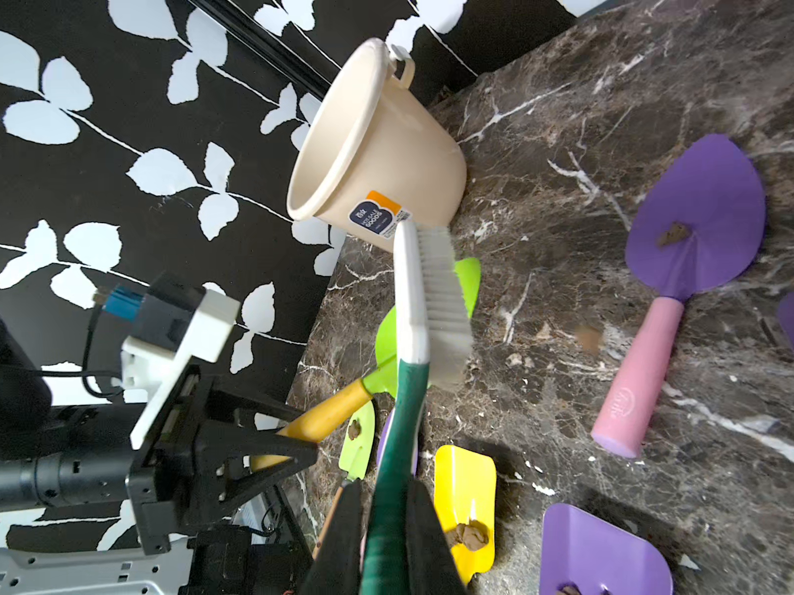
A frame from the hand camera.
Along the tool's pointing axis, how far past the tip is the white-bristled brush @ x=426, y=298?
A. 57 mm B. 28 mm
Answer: A
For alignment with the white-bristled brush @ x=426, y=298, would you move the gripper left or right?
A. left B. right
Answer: B
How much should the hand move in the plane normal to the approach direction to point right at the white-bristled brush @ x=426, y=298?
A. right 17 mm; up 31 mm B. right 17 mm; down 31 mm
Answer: A
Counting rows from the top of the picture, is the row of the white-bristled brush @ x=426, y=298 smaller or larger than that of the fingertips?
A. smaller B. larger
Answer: A
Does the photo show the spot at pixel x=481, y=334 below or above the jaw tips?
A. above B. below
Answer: A
